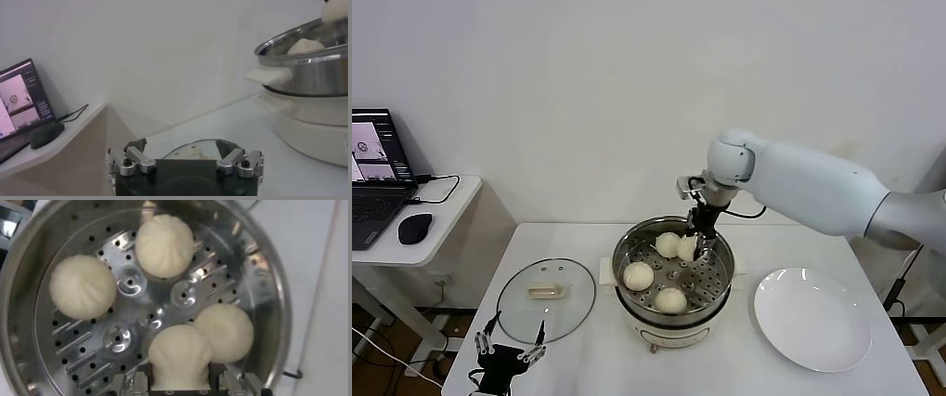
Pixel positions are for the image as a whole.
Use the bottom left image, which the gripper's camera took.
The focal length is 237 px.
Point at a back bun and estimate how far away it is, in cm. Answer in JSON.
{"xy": [227, 332], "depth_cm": 27.0}
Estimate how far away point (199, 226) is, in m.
0.312
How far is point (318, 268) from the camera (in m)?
0.507
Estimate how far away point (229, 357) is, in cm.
27.0
